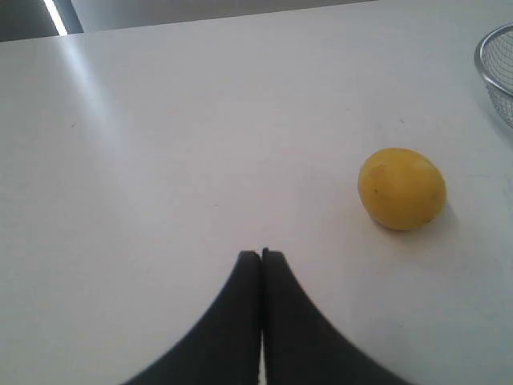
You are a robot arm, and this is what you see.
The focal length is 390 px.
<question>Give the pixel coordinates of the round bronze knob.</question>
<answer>no round bronze knob in this image</answer>
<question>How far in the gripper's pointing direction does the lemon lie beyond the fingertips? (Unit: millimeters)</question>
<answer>140</answer>
